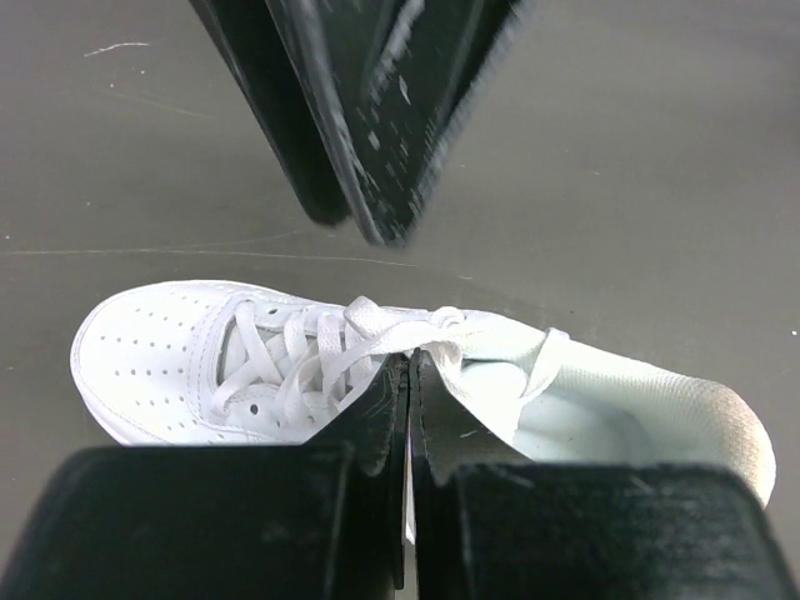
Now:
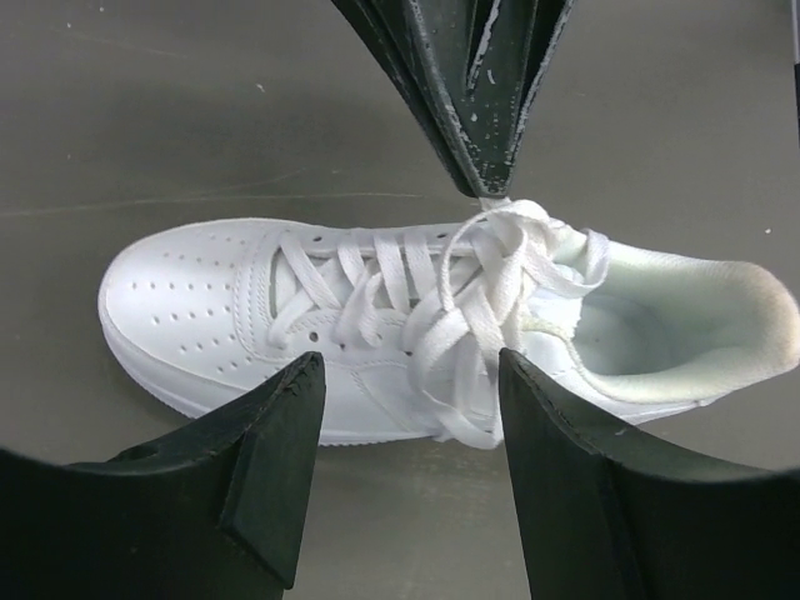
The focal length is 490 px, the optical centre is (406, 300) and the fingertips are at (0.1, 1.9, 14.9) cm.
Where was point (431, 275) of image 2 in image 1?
[366, 364]
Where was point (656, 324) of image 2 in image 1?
[637, 429]
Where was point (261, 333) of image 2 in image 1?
[206, 398]
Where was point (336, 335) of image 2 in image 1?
[272, 411]
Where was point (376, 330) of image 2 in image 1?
[303, 412]
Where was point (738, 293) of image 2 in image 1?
[705, 417]
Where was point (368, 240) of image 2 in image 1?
[314, 320]
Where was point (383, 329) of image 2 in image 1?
[315, 412]
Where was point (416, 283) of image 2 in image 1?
[351, 369]
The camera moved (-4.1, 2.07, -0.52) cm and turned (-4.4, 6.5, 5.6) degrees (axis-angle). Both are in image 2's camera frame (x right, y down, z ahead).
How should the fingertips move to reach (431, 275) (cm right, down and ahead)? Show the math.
In image 1: (366, 364)
Lens distortion: small
With the camera's turn undone = (366, 364) rotated by (4.4, -6.5, -5.6) degrees = (315, 333)
Shift in x = 315 - 431 = -116 px
Pixels from centre = 315 - 406 = -91 px
Depth = (focal length * move right - pixels from centre * move ahead) / shift = (490 * (-4.1) - (-91) * (-0.52)) / (-116) = (-2009 - 47.32) / (-116) = -2056.32 / (-116) = 17.7 cm
Right of the camera = (x - centre x) * depth / focal length = (431 - 406) * 17.7 / 490 = 0.9 cm
Down from the camera = (y - centre y) * depth / focal length = (275 - 300) * 17.7 / 490 = -0.9 cm
Offset = (right, down, depth) - fingertips = (0.9, -0.9, 17.7) - (0.1, 1.9, 14.9) = (0.8, -2.8, 2.8) cm
Between the fingers? no
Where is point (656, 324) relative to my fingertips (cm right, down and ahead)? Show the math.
In image 1: (637, 429)
Lens distortion: small
With the camera's turn undone = (637, 429) rotated by (4.4, -6.5, -5.6) degrees = (578, 366)
Shift in x = 578 - 656 = -78 px
Pixels from centre = 578 - 406 = 172 px
Depth = (focal length * move right - pixels from centre * move ahead) / shift = (490 * (-4.1) - 172 * (-0.52)) / (-78) = (-2009 - (-89.44)) / (-78) = -1919.56 / (-78) = 24.6 cm
Right of the camera = (x - centre x) * depth / focal length = (656 - 406) * 24.6 / 490 = 12.6 cm
Down from the camera = (y - centre y) * depth / focal length = (324 - 300) * 24.6 / 490 = 1.2 cm
Offset = (right, down, depth) - fingertips = (12.6, 1.2, 24.6) - (0.1, 1.9, 14.9) = (12.5, -0.7, 9.7) cm
Between the fingers? no
